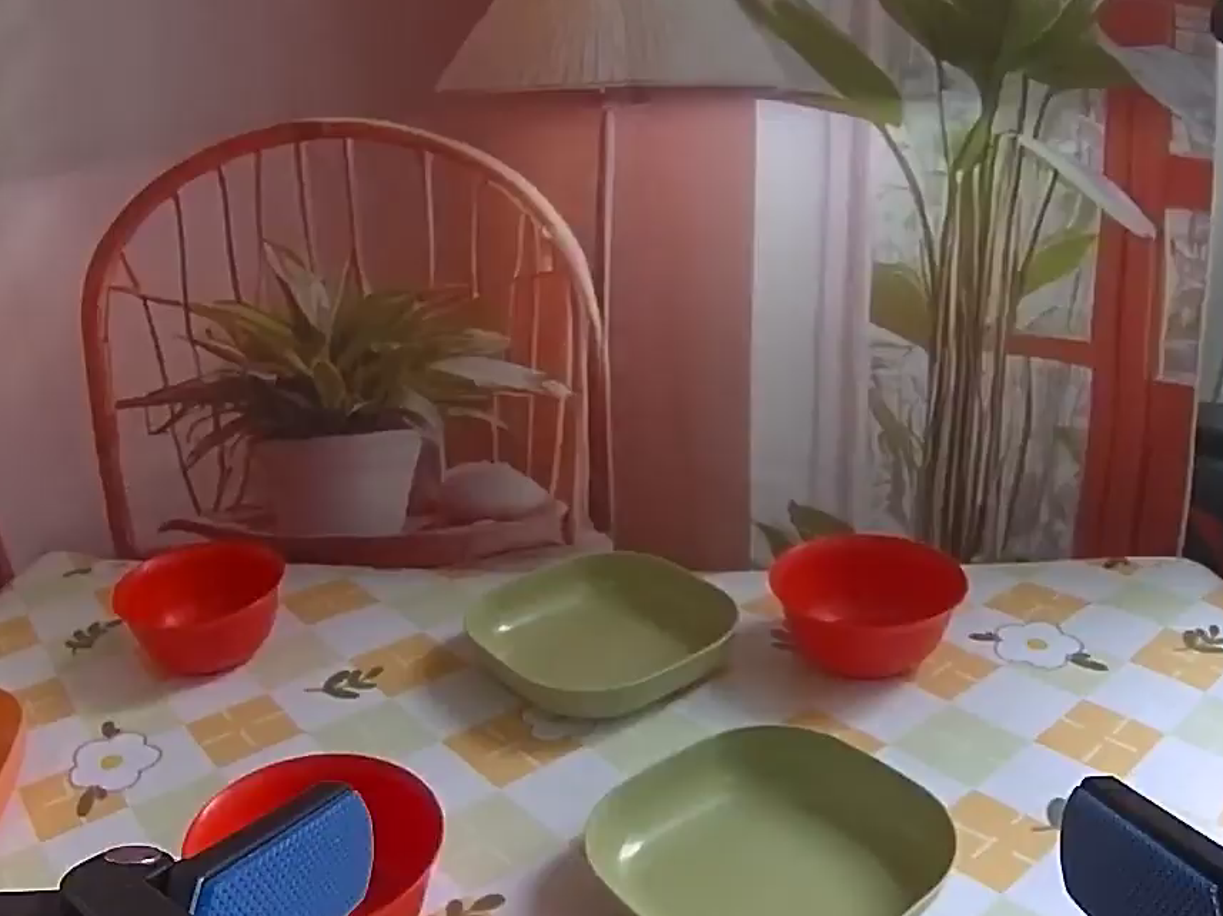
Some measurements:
### the red bowl at [872, 579] broader than 58 millimetres
Reply YES or NO.
YES.

### I want to know how far the green plate at [777, 858] is from the camera. [mm]
471 millimetres.

### Could you estimate how far the red bowl at [872, 579] is from the camera (mm)?
668 millimetres.

